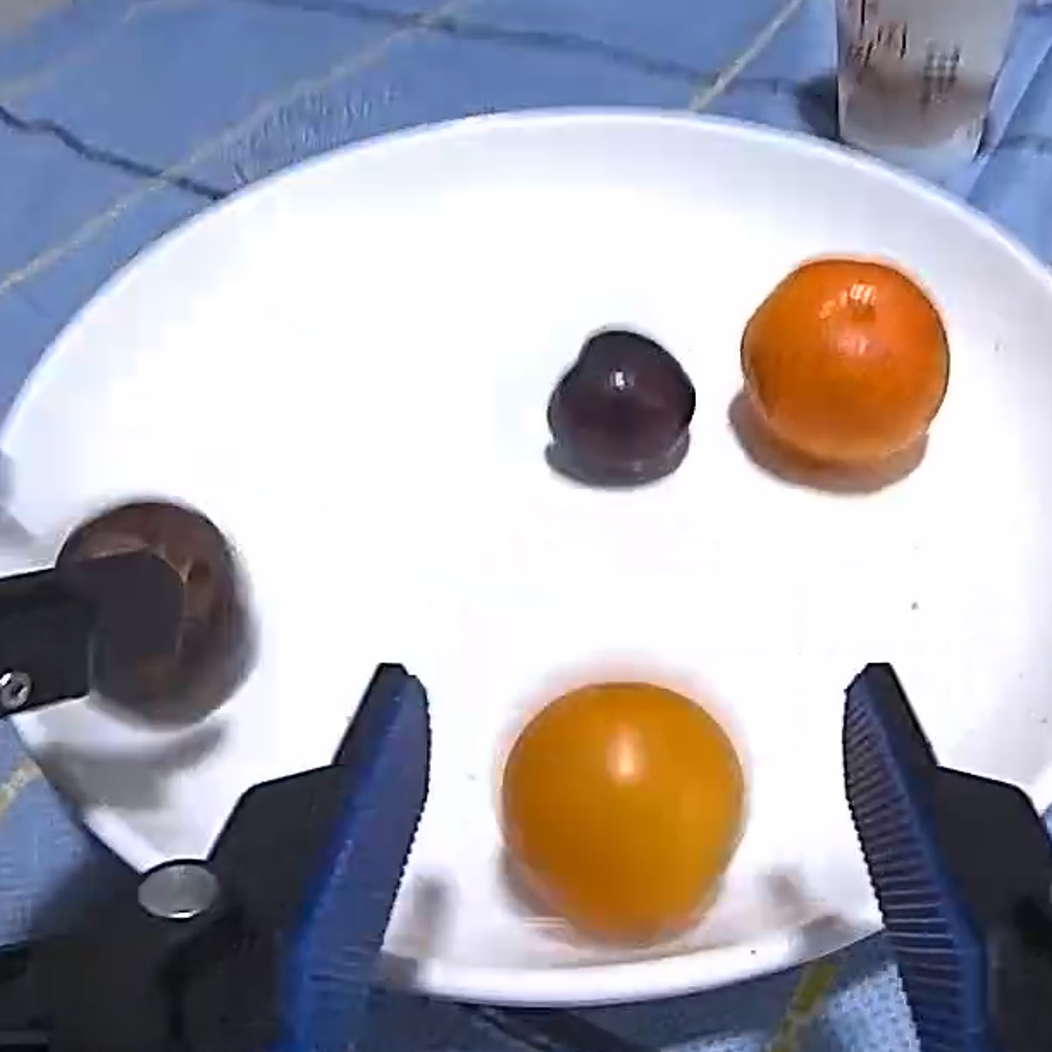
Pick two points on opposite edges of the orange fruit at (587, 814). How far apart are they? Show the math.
Physical size ~ 3.6 cm
Endpoints: (498, 814), (744, 814)
Size in pixels = 744 - 498 = 246 px
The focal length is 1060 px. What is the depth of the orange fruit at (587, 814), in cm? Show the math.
Distance from the camera = focal length * physical size / size in pixels = 1060 * 3.6 / 246 = 15.5 cm
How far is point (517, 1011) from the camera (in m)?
0.159
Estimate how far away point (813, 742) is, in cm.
18.9
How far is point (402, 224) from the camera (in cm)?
29.6
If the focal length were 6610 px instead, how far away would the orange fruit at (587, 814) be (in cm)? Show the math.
Distance from the camera = focal length * physical size / size in pixels = 6610 * 3.6 / 246 = 96.7 cm
